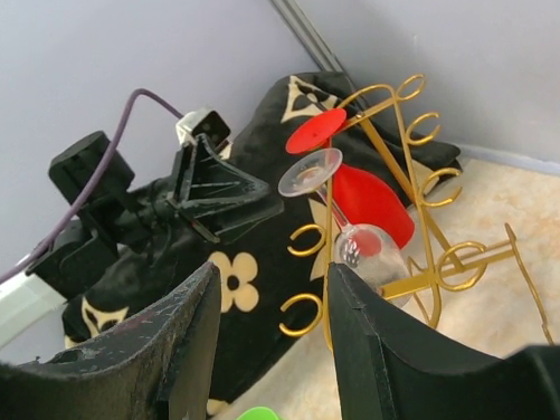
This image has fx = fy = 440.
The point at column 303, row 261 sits 72.6 centimeters from the camera.
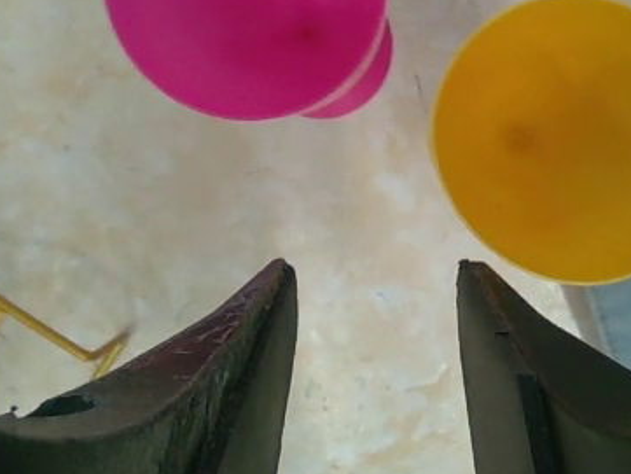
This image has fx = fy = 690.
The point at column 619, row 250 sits 20.7 centimeters from the camera.
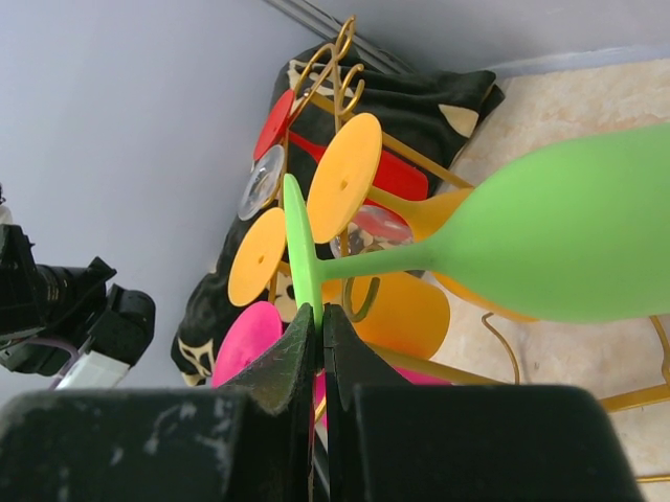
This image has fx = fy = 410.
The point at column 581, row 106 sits 51.1 centimeters from the camera.
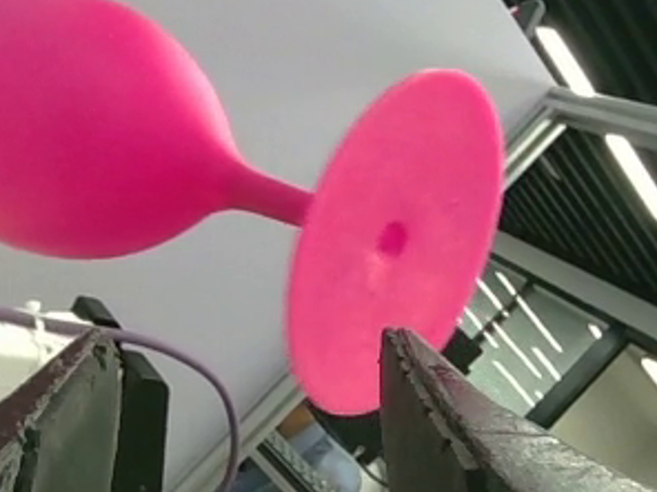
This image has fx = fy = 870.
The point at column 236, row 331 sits 93.1 centimeters from the camera.
